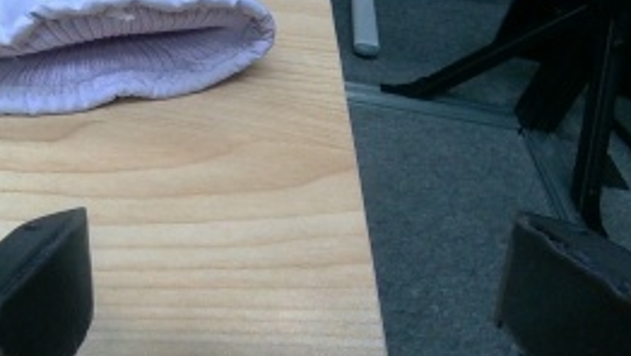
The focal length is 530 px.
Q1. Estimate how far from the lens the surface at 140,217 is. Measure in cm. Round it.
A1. Around 15 cm.

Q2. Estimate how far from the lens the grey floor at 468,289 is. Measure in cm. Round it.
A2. Around 98 cm.

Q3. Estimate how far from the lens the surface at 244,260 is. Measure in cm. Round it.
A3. Around 15 cm.

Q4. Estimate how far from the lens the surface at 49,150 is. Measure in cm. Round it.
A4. Around 16 cm.

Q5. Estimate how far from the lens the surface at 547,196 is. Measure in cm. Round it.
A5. Around 123 cm.

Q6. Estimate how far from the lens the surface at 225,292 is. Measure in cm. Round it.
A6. Around 14 cm.

